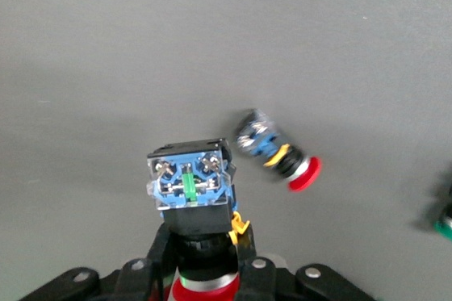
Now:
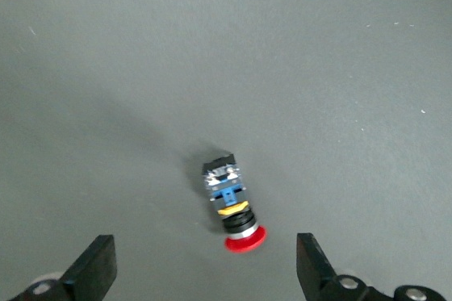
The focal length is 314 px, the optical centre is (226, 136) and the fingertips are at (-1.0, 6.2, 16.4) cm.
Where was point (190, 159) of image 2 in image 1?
[220, 131]
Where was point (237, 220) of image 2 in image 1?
[287, 163]
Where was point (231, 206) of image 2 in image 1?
[274, 155]
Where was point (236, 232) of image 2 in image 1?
[291, 173]
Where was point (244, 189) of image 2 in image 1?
[278, 135]
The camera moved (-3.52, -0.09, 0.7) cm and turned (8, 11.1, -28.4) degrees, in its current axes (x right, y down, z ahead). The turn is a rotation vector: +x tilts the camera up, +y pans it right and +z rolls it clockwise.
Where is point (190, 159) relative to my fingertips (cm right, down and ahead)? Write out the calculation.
Same point in image 1: (220, 131)
Lens distortion: small
Corrected for the turn = (220, 131) rotated by (-8, -11.1, 28.4) degrees = (153, 156)
Shift in x = 153 − 190 = -37 px
Pixels from centre = 153 − 226 = -73 px
Depth = (focal length × move right − pixels from centre × move ahead) / shift = (314 × (-3.52) − (-73) × 0.7) / (-37) = (-1105.28 − (-51.1)) / (-37) = -1054.18 / (-37) = 28.5 cm
Right of the camera = (x − centre x) × depth / focal length = (190 − 226) × 28.5 / 314 = -3.3 cm
Down from the camera = (y − centre y) × depth / focal length = (159 − 136) × 28.5 / 314 = 2.1 cm
Offset = (right, down, depth) − fingertips = (-3.3, 2.1, 28.5) − (-1.0, 6.2, 16.4) = (-2.3, -4.1, 12.1) cm
Between the fingers? no
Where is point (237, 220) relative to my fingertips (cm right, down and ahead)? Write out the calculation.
Same point in image 1: (287, 163)
Lens distortion: small
Corrected for the turn = (287, 163) rotated by (-8, -11.1, 28.4) degrees = (197, 217)
Shift in x = 197 − 237 = -40 px
Pixels from centre = 197 − 226 = -29 px
Depth = (focal length × move right − pixels from centre × move ahead) / shift = (314 × (-3.52) − (-29) × 0.7) / (-40) = (-1105.28 − (-20.3)) / (-40) = -1084.98 / (-40) = 27.1 cm
Right of the camera = (x − centre x) × depth / focal length = (237 − 226) × 27.1 / 314 = 0.9 cm
Down from the camera = (y − centre y) × depth / focal length = (220 − 136) × 27.1 / 314 = 7.2 cm
Offset = (right, down, depth) − fingertips = (0.9, 7.2, 27.1) − (-1.0, 6.2, 16.4) = (1.9, 1.0, 10.7) cm
Between the fingers? no
